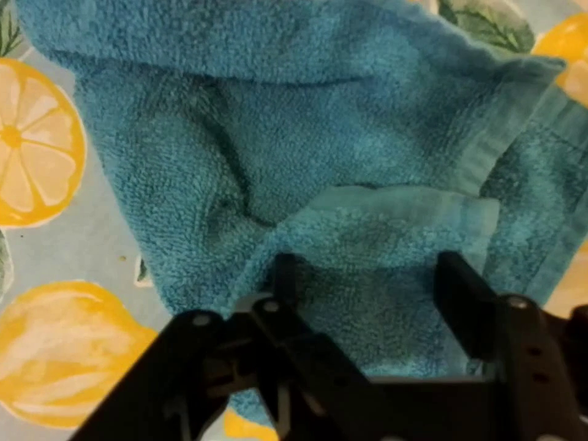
Nearer to camera: the spot at pixel (75, 399), or the spot at pixel (487, 183)? The spot at pixel (487, 183).
What is the distance between the camera and the blue towel at pixel (322, 135) in cm? Approximately 18 cm.
What's the distance from my viewpoint to the spot at pixel (141, 350) in cm? Approximately 20 cm.
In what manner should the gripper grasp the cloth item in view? It should pinch a raised fold or loose edge gently and lift slowly, so as not to drag the surface beneath.
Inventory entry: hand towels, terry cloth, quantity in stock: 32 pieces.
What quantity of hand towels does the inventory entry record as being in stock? 32 pieces
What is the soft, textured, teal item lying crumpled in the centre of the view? It is a terry cloth towel.
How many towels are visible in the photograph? One towel
